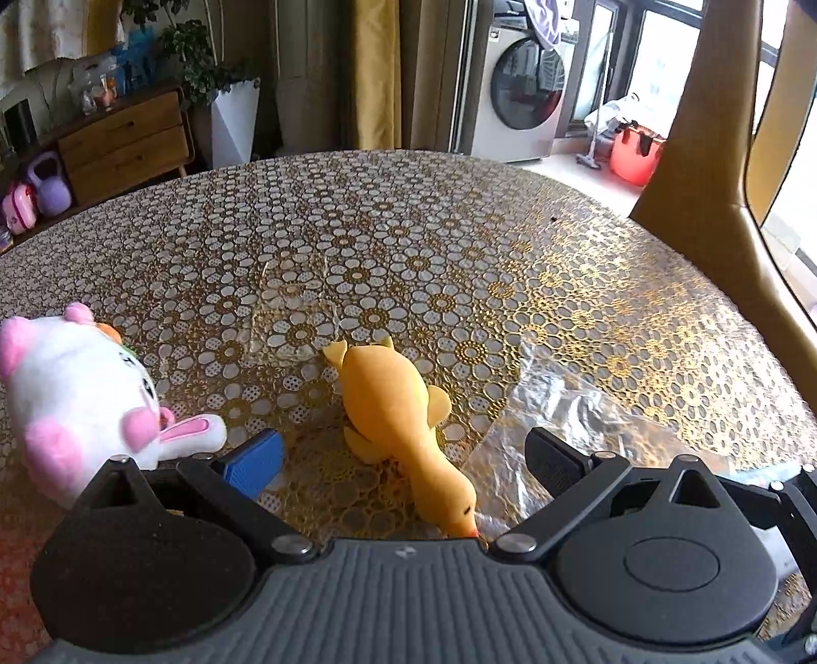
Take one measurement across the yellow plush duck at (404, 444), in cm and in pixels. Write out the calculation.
Physical size: about 8.8 cm
Edge pixels: (377, 344), (425, 521)
Apparent size = sqrt((425 - 377)^2 + (521 - 344)^2) = 183 px
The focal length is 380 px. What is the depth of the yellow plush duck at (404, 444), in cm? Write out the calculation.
Depth = focal length * physical size / apparent size = 380 * 8.8 / 183 = 18.3 cm
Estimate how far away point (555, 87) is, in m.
1.434
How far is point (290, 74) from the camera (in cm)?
116.0
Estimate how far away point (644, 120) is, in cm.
168.9
